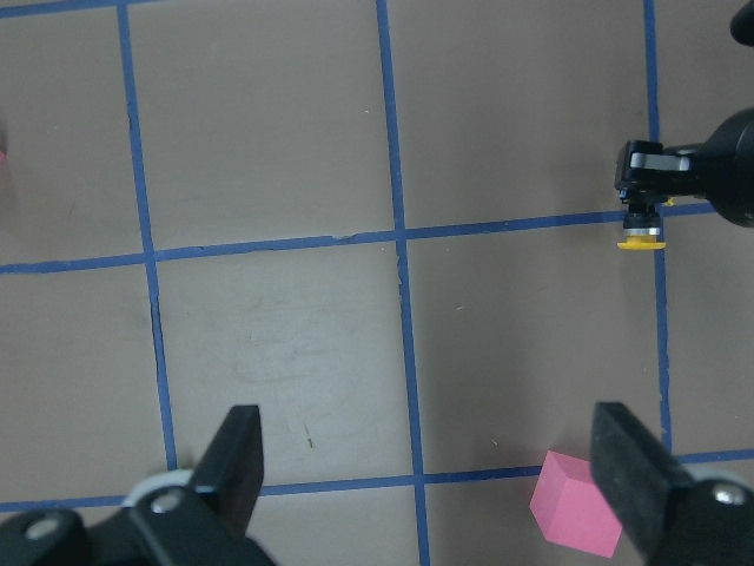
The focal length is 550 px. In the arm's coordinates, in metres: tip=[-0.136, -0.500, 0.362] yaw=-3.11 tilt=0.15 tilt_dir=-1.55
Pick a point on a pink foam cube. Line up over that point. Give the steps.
Pink foam cube: pixel (574, 518)
Spot straight below the gripper: (407, 300)
Gap right in the picture ≈ 0.139 m
Gap up in the picture ≈ -0.184 m
Picture right, in the arm's axes = (cos(yaw), sin(yaw)) = (cos(-3.11), sin(-3.11)) = (-1.000, -0.032)
Picture up, in the arm's axes = (-sin(yaw), cos(yaw)) = (0.032, -1.000)
Move = gap right * picture right + gap up * picture up = 0.139 * (-1.000, -0.032) + (-0.184) * (0.032, -1.000) = (-0.145, 0.180) m
Goal = tip + move = (-0.136, -0.500) + (-0.145, 0.180) = (-0.281, -0.320) m
Distance to move = sqrt((-0.145)^2 + 0.180^2) = 0.231 m
Lined up already (within 0.02 m)? 0.231 >= 0.02, so no
